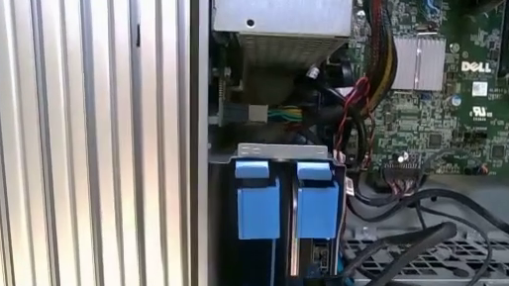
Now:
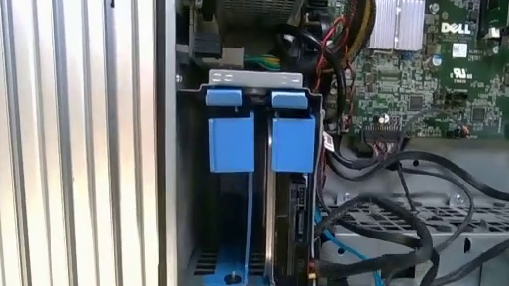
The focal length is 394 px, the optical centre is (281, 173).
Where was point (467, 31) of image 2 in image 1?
[488, 69]
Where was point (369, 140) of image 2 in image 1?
[388, 178]
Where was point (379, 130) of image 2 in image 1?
[398, 168]
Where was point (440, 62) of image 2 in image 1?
[459, 102]
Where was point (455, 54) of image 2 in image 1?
[474, 93]
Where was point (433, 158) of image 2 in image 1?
[451, 195]
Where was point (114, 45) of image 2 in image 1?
[140, 85]
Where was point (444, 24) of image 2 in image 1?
[464, 63]
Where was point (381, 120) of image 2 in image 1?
[400, 159]
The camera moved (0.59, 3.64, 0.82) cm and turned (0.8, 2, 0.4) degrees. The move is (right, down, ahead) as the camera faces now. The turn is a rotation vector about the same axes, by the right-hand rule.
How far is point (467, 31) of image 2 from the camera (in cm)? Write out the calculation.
Match in image 1: (488, 69)
Lens distortion: small
With the camera's turn undone = (488, 69) rotated by (-0.8, -2, -0.4) degrees = (469, 75)
Parallax in y = 75 - 31 = 44 px
Pixels from centre = 75 - 173 = -98 px
Depth = (focal length * move down - pixels from centre * move ahead) / parallax = (394 * 3.64 - (-98) * 0.82) / 44 = (1434.16 - (-80.36)) / 44 = 1514.52 / 44 = 34.4 cm
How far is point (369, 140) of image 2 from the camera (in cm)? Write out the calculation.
Match in image 1: (388, 178)
Lens distortion: small
With the camera's turn undone = (388, 178) rotated by (-0.8, -2, -0.4) degrees = (373, 183)
Parallax in y = 183 - 140 = 43 px
Pixels from centre = 183 - 173 = 10 px
Depth = (focal length * move down - pixels from centre * move ahead) / parallax = (394 * 3.64 - 10 * 0.82) / 43 = (1434.16 - 8.2) / 43 = 1425.96 / 43 = 33.2 cm
